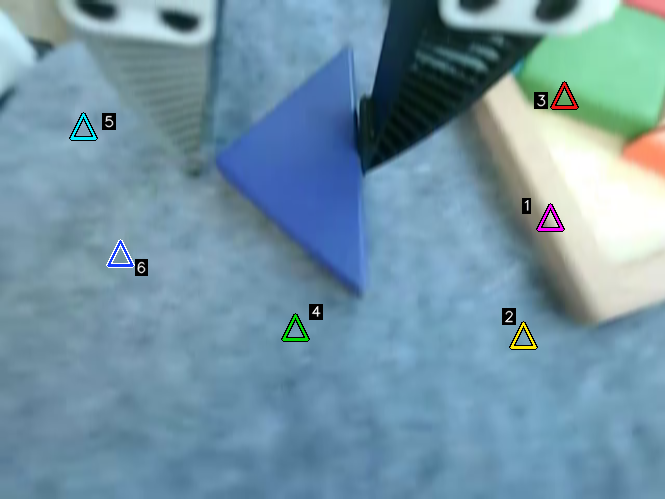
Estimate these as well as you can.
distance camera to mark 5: 12.0 centimetres
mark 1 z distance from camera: 10.6 centimetres
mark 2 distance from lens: 10.3 centimetres
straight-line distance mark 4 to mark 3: 9.0 centimetres
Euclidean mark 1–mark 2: 2.7 centimetres
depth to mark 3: 12.0 centimetres
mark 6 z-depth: 10.6 centimetres
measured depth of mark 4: 10.2 centimetres
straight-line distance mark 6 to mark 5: 3.8 centimetres
